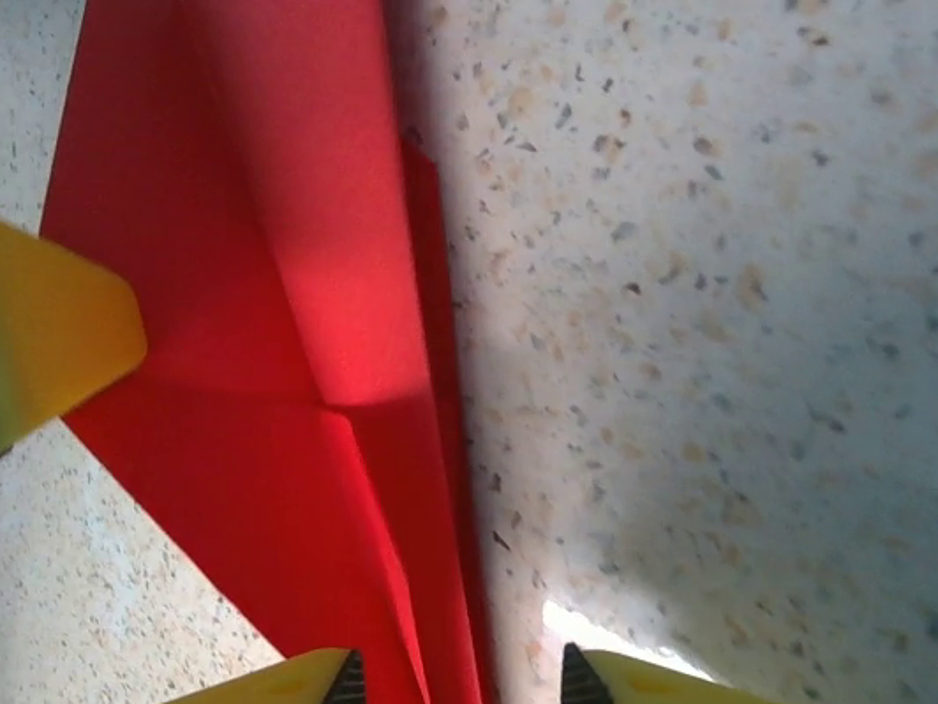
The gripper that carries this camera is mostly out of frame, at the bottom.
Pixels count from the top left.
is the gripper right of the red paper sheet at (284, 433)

yep

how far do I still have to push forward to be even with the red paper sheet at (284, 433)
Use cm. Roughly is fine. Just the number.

6

